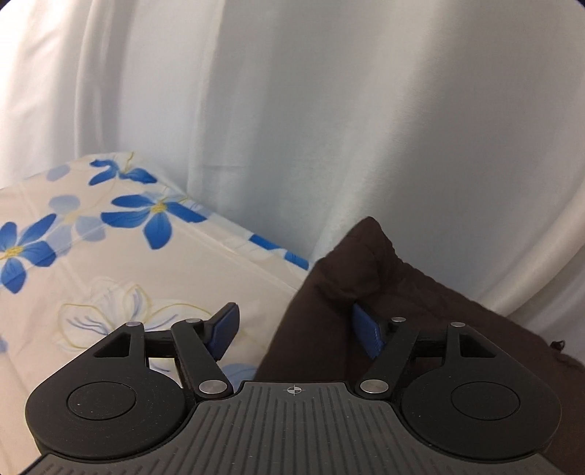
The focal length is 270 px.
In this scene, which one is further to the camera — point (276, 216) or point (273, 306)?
point (276, 216)

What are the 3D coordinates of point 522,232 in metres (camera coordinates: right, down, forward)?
(0.238, -0.013, 0.205)

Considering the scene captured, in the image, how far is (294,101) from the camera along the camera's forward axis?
0.249 m

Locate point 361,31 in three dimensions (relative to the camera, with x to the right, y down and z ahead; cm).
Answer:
(6.5, -19.7, 18.8)

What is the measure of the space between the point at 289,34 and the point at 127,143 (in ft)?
0.923

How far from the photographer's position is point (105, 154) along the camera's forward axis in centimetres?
30.7

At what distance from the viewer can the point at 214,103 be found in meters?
0.269

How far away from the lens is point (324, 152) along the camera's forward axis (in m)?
0.267

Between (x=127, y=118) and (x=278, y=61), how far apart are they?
0.244 m

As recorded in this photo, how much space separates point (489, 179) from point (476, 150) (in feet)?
0.103

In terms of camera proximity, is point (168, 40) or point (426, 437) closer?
point (426, 437)

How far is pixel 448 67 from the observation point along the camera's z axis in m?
0.164

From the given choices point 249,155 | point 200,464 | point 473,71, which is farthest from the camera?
point 249,155

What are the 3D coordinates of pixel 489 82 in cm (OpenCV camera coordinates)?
(17.2, -14.1, 15.7)

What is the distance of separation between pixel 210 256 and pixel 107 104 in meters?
0.306

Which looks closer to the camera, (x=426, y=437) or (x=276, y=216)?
(x=426, y=437)

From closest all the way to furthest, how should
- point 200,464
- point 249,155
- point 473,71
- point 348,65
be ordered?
point 200,464 < point 473,71 < point 348,65 < point 249,155

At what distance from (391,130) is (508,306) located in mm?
226

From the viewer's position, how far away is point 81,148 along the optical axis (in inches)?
12.31

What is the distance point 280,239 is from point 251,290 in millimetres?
132

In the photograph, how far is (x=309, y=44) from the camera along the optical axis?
212 millimetres

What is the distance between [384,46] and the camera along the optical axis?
186 millimetres

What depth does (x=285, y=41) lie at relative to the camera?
21.5 cm
